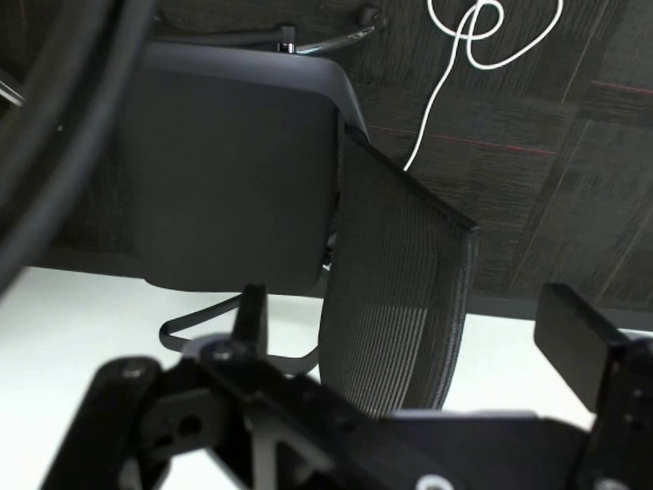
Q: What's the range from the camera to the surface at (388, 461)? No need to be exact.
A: 7 centimetres
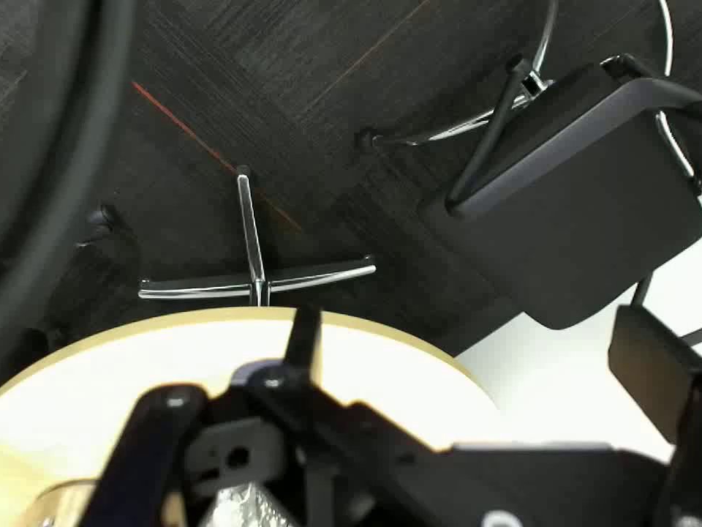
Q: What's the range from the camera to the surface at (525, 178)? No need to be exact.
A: 74 centimetres
